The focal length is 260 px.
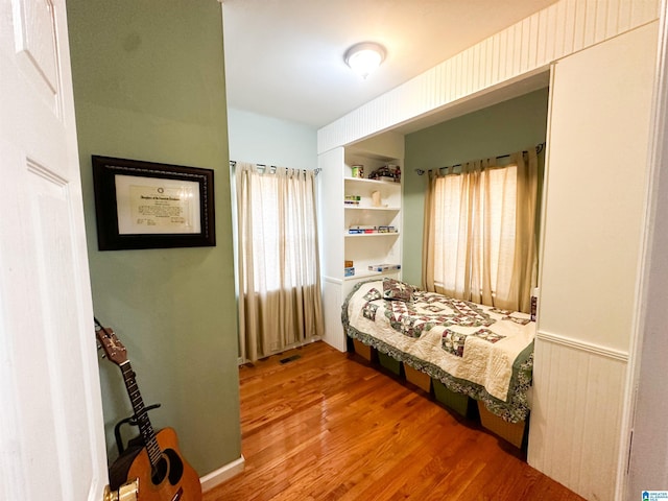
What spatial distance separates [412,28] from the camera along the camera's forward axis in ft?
5.02

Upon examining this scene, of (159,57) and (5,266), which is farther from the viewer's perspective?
(159,57)

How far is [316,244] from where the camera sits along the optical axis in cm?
314

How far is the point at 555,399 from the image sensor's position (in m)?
1.46

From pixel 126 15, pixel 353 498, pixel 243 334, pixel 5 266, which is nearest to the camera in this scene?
pixel 5 266

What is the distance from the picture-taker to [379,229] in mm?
3344

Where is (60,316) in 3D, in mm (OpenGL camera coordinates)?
(-445, -108, -427)

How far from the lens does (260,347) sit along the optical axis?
2855 mm

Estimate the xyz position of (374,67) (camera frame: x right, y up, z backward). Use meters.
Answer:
(0.27, 1.24, -1.78)

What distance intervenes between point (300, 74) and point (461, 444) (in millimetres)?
2844

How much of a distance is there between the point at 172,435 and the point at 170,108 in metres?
1.54

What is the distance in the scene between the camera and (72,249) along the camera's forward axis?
53 cm

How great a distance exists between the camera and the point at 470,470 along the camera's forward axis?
1.56 meters

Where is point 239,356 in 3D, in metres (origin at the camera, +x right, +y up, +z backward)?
(-0.98, -1.10, -2.73)

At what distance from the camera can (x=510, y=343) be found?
1.74m

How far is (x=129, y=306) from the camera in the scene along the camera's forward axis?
3.92 ft

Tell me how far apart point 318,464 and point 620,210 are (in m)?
2.09

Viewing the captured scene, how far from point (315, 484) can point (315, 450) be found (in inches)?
8.9

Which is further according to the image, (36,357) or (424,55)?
(424,55)

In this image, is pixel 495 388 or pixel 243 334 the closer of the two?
pixel 495 388

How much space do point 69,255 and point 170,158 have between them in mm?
915

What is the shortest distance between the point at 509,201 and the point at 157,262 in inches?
111

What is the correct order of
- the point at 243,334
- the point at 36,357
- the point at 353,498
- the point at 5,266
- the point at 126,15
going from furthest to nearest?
the point at 243,334 → the point at 353,498 → the point at 126,15 → the point at 36,357 → the point at 5,266
